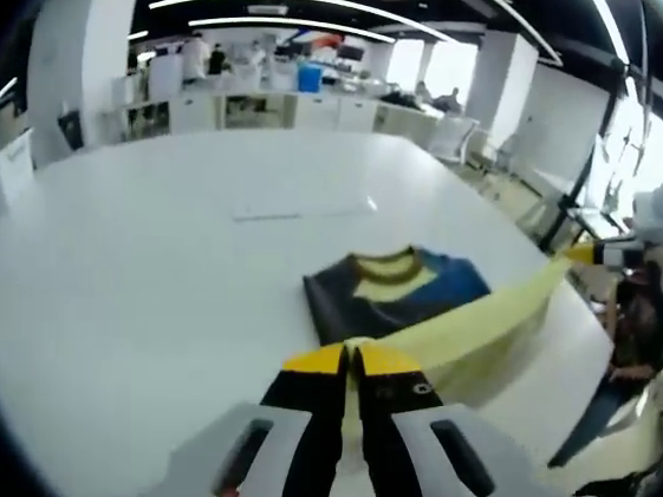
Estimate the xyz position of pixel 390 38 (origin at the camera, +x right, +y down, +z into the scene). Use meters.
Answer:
(1.458, -5.579, 4.780)

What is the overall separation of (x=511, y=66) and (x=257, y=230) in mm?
4416

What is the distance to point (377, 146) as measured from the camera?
0.882 meters

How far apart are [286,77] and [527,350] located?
7.952ft

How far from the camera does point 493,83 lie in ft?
9.128

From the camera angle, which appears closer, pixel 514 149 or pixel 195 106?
pixel 195 106

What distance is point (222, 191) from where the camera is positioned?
50.0cm

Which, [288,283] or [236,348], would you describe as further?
[288,283]

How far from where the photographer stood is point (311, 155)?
0.716 metres

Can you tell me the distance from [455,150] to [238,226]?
2.512 metres

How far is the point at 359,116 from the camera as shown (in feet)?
7.154

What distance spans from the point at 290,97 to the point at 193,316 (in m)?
2.448

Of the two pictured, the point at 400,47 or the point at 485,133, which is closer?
the point at 485,133

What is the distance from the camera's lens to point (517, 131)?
3121 millimetres

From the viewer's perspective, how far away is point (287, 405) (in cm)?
7.0

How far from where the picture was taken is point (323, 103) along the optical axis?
1.980m

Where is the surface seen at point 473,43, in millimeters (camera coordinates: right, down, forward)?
(2813, -4207, 3180)

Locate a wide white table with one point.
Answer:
(116,269)
